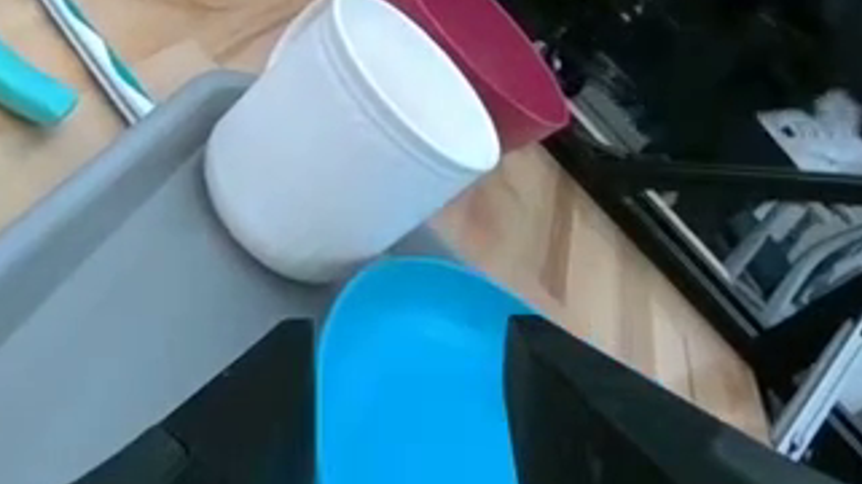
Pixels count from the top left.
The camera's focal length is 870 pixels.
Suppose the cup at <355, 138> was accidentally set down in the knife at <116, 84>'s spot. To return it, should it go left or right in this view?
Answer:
right
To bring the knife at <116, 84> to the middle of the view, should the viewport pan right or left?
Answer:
left
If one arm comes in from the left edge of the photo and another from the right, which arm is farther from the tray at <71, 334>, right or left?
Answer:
right
